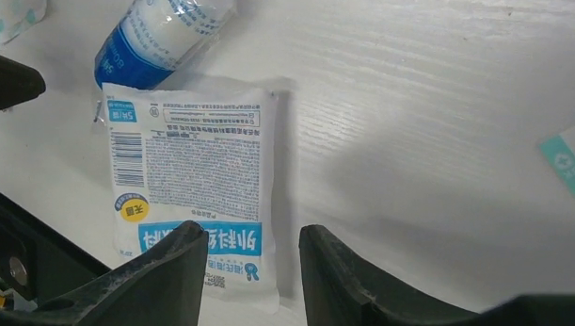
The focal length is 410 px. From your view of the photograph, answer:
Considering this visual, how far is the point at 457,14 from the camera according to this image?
0.465 ft

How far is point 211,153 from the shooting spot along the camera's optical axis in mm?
187

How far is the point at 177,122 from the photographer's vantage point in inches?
7.34

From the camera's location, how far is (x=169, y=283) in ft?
0.295

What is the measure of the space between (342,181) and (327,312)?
3.43 inches

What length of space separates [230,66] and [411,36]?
0.084 meters

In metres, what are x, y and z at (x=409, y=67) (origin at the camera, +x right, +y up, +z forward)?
(0.044, 0.035, 0.153)

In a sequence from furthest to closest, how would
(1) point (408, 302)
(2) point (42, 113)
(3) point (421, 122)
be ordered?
(2) point (42, 113) → (3) point (421, 122) → (1) point (408, 302)

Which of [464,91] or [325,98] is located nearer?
[464,91]

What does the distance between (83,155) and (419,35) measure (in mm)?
230

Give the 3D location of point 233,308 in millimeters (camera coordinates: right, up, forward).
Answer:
(-32, -85, 233)

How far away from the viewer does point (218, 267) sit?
200mm

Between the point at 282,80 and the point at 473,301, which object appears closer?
the point at 473,301

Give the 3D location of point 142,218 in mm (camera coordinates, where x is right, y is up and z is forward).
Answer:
(-76, -29, 206)

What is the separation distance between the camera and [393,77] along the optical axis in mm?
157

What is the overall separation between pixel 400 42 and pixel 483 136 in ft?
0.145

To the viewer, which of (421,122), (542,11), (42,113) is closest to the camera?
(542,11)

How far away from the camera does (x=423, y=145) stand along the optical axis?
0.157 m

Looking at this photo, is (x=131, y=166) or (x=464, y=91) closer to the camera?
(x=464, y=91)

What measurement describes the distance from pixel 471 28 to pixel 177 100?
0.394 ft

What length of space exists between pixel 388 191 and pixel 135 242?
0.437 feet

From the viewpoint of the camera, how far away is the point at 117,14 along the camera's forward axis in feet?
0.737

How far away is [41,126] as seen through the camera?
295 millimetres
